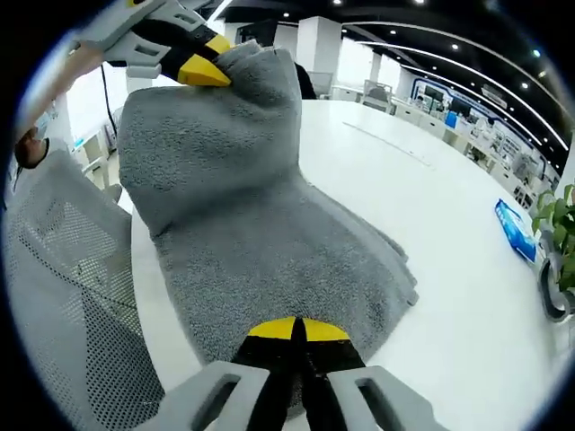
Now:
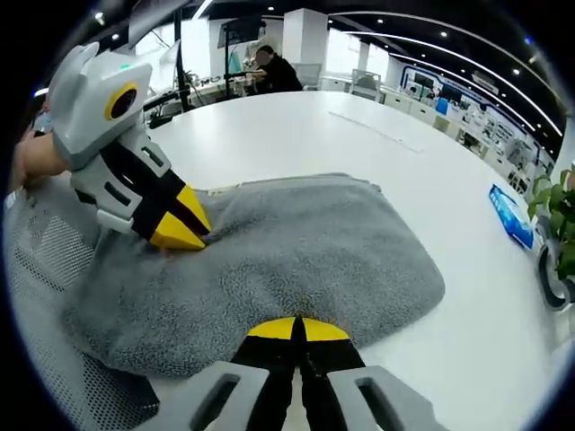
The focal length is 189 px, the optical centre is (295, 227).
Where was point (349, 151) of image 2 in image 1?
[361, 162]
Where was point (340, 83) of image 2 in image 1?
[351, 94]
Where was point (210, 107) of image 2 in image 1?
hidden
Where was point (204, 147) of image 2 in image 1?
hidden
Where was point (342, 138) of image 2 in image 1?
[355, 149]
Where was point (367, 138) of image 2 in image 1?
[379, 150]
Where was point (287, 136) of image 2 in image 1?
[301, 144]
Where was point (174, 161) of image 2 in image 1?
hidden
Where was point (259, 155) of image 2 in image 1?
hidden
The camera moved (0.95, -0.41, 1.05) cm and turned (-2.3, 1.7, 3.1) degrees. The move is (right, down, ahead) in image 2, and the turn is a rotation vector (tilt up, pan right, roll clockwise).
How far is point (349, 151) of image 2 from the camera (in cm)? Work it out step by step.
Same point in image 1: (361, 162)
Lens distortion: too large to triangulate
Depth ~ 30.3 cm
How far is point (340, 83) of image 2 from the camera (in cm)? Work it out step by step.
Same point in image 1: (351, 94)
Lens distortion: too large to triangulate
Depth ~ 221.1 cm
